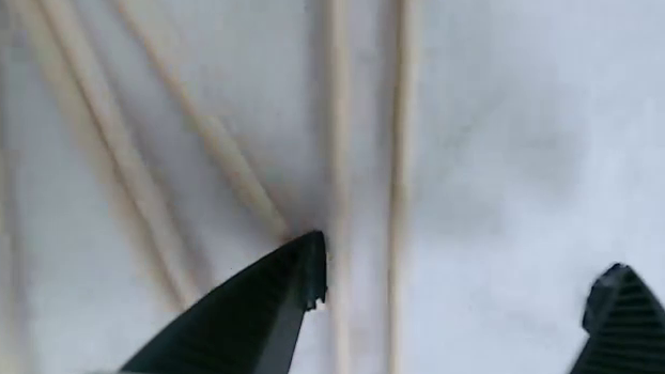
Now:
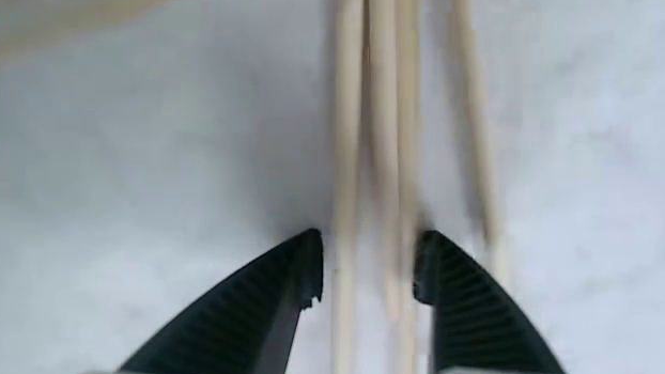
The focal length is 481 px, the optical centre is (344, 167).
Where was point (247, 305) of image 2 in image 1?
on the gripper
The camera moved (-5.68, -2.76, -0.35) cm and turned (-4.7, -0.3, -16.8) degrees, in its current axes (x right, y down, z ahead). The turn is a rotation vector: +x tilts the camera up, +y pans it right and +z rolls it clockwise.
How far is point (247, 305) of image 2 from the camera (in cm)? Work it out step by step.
Same point in image 1: it moves with the camera, so can't triangulate
Depth: about 10.2 cm
